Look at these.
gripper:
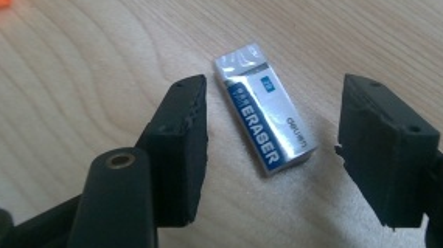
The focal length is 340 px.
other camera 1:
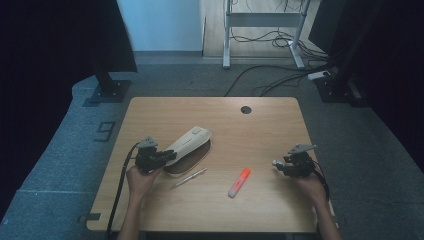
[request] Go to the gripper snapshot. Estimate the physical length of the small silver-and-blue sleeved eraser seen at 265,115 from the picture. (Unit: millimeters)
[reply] Approx. 44 mm.
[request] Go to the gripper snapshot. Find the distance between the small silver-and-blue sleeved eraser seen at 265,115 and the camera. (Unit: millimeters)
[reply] Approx. 111 mm.
